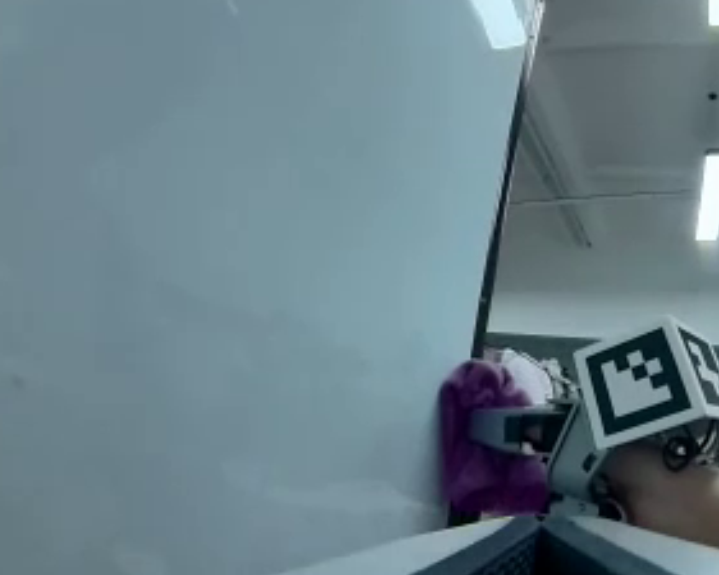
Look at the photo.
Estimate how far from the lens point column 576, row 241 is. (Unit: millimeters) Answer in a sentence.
It's roughly 4083 mm from the lens.
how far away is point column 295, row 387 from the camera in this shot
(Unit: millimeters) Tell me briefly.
Roughly 209 mm from the viewpoint.
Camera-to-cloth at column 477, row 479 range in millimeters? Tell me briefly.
About 259 mm.
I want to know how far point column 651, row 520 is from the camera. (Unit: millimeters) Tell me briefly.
Roughly 154 mm.
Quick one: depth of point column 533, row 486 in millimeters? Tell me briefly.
Approximately 238 mm.
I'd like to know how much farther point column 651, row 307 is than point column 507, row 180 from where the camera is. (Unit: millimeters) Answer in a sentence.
It's 2991 mm deeper.
